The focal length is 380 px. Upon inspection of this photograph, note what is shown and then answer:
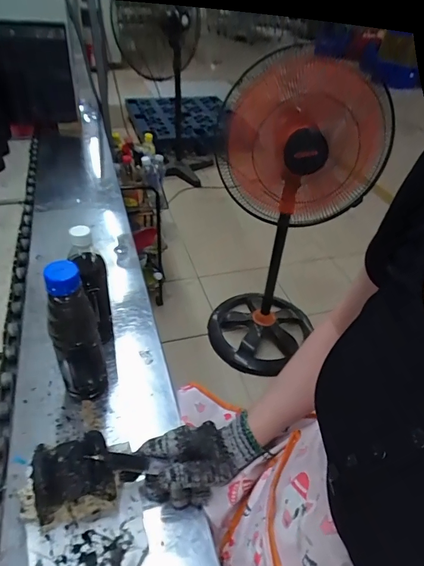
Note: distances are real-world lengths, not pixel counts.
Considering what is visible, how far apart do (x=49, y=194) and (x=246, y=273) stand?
1.078 meters

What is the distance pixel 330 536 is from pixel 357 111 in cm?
98.3

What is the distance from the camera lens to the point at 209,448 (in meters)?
0.453

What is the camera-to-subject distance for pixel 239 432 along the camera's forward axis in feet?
1.569

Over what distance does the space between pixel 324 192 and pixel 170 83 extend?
198.0 centimetres

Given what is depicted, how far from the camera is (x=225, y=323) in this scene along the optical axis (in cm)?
164.0

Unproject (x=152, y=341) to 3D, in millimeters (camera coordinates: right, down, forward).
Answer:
(-104, 103, 668)

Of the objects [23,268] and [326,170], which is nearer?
[23,268]

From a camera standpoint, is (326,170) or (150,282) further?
(150,282)

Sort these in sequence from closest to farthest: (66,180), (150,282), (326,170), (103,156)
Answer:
(326,170)
(66,180)
(103,156)
(150,282)

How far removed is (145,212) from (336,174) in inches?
28.06

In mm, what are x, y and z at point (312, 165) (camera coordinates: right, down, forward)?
(254, -298, 963)

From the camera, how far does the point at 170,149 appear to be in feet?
8.410

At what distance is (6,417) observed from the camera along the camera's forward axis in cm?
57.9

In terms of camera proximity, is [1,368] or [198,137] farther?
[198,137]

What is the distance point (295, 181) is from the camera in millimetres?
1225

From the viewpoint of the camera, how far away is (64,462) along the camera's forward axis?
423 mm

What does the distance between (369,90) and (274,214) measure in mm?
501

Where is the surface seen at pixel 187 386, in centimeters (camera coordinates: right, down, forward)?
(-3.7, 15.8, 57.9)

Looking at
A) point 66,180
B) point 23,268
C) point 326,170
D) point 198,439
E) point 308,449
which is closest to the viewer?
point 308,449

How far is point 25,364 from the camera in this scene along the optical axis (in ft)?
1.961

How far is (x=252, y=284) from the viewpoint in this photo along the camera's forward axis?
199.0cm

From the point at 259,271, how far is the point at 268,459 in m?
1.542
